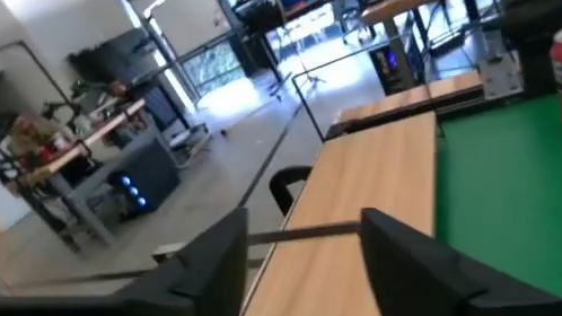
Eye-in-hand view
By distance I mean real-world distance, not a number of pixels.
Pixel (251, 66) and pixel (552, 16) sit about 3.57 m from each other.
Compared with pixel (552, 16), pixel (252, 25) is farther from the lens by 3.12 m.
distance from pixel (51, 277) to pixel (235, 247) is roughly 3.38 m
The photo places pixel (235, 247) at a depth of 0.08 m.
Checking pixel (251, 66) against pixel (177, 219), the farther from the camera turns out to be pixel (251, 66).
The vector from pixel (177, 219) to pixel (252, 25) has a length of 2.09 m.
